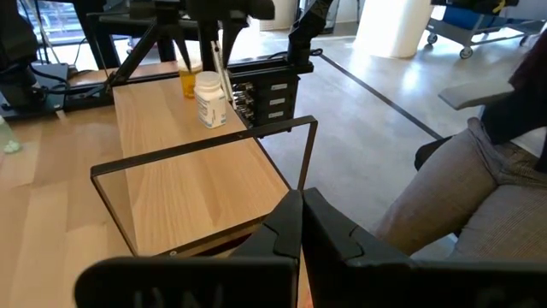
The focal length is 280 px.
| distance from the surface at 437,70 to the surface at 429,41 | 2.9 feet |
| distance camera to the surface at 349,64 | 10.0 feet |
| est. distance the surface at 387,45 to the surface at 349,64 | 2.1 feet |
| range the surface at 61,197 to the surface at 39,79 | 1.1 feet |
| more distant: the surface at 39,79 or the surface at 429,41 | the surface at 429,41 |
| farther from viewpoint the surface at 86,99 vs the surface at 387,45 | the surface at 387,45 |
| foreground pick, the surface at 61,197 vs the surface at 437,70 | the surface at 61,197 |
